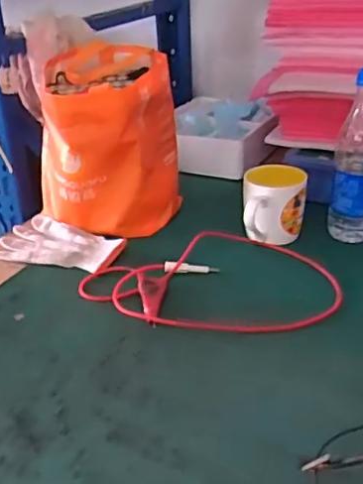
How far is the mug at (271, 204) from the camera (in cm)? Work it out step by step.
Endpoints: (275, 164), (275, 245)
Real size ≈ 11.2 cm
Size in the image = 245 − 164 = 81 px
Focal length ≈ 570 px
Distance = focal length × real size ÷ size in the image = 570 × 11.2 ÷ 81 = 78.8 cm
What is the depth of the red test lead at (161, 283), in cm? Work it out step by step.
Endpoints: (81, 280), (343, 300)
Real size ≈ 32.5 cm
Size in the image = √((343 − 81)² + (300 − 280)²) = 263 px
Distance = focal length × real size ÷ size in the image = 570 × 32.5 ÷ 263 = 70.4 cm
